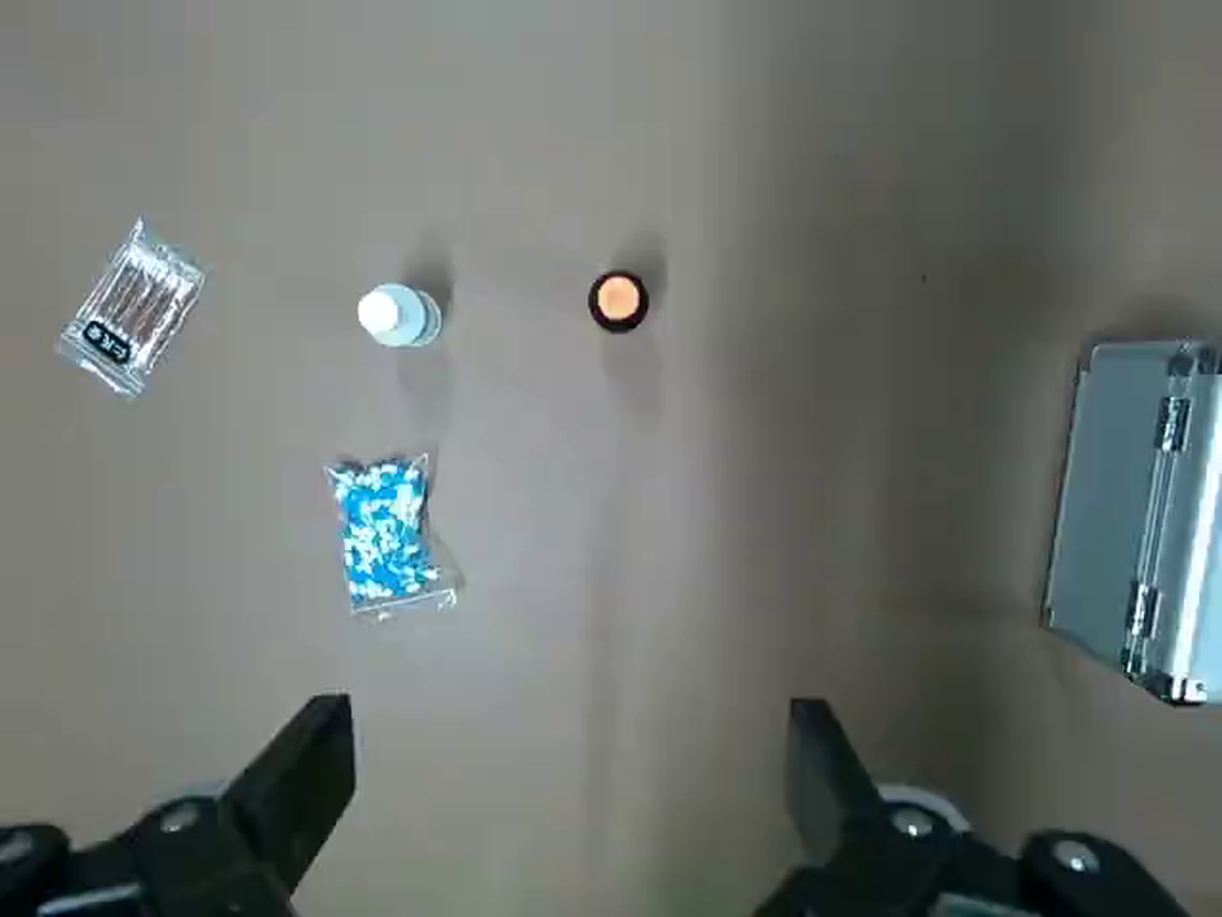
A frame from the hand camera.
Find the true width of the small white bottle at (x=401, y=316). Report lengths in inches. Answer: 1.8
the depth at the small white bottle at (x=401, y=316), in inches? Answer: 21.0
